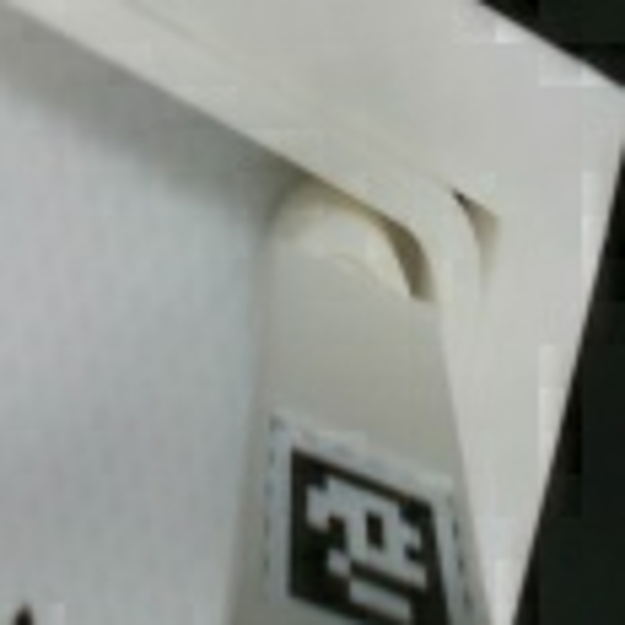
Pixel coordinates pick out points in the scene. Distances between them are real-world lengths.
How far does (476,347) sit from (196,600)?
0.08 metres

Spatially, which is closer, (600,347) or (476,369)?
(476,369)

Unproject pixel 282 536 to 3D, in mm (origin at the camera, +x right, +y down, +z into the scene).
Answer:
(-4, 15, 103)

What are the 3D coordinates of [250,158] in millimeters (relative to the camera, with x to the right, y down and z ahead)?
(-13, -19, 183)

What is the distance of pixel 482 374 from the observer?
167mm

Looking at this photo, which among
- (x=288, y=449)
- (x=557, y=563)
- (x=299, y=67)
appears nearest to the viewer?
(x=288, y=449)

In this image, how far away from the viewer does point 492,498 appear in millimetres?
171

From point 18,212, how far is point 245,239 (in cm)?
4.8

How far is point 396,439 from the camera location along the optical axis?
123 mm

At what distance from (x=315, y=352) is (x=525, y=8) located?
0.265ft

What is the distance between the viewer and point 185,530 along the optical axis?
0.20 meters

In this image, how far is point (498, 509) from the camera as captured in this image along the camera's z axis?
171 millimetres

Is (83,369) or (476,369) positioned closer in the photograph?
(476,369)

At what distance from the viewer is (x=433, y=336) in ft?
0.48

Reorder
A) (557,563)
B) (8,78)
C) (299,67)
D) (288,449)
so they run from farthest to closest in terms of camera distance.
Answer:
(557,563), (8,78), (299,67), (288,449)

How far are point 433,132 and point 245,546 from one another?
74mm

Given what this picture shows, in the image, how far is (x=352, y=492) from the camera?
0.11 meters

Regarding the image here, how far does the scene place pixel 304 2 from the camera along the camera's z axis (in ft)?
0.50

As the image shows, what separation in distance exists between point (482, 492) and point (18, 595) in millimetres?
106

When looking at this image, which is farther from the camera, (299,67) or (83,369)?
(83,369)

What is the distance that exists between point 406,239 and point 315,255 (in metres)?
0.02

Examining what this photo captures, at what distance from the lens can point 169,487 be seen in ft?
0.64

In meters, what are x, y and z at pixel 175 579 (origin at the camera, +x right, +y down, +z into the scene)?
(-0.032, 0.035, 0.200)
